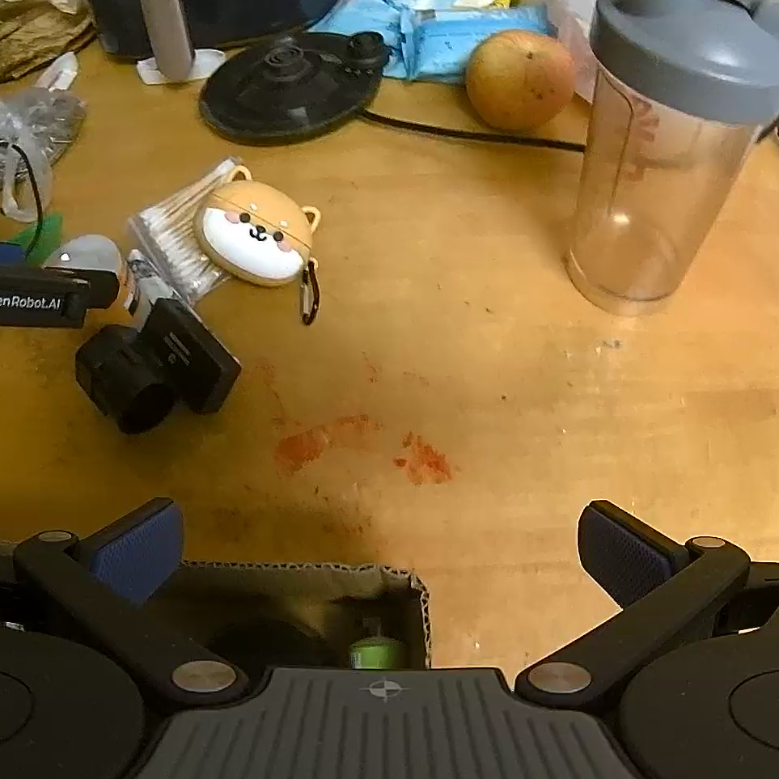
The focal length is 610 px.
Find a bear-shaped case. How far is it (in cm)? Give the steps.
Pixel: (251, 230)
Opposite edges: (204, 200), (308, 261)
Apparent size = √((308 - 204)² + (261 - 200)²) = 121 px
Real size ≈ 6.8 cm
Distance from the camera = focal length × real size / apparent size = 610 × 6.8 / 121 = 34.3 cm
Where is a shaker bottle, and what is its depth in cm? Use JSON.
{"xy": [692, 36], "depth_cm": 18.5}
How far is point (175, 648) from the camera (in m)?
0.06
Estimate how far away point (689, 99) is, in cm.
19.6
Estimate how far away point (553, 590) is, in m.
0.26
